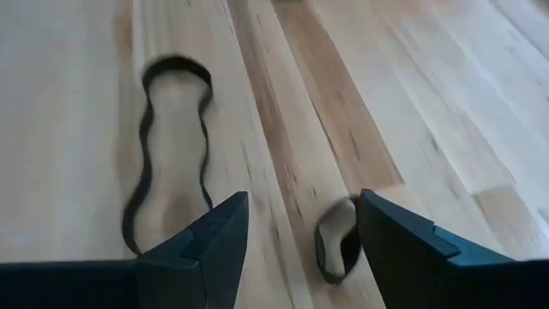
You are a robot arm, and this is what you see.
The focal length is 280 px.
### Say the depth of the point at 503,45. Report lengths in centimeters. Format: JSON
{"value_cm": 29.0}

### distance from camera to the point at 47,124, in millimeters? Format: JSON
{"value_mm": 186}

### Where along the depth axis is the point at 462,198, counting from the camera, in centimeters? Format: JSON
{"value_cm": 19.4}

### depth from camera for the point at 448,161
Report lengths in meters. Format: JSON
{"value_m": 0.208}

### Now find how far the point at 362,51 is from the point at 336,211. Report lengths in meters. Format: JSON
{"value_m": 0.160}

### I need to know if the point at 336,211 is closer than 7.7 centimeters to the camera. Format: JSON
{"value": false}

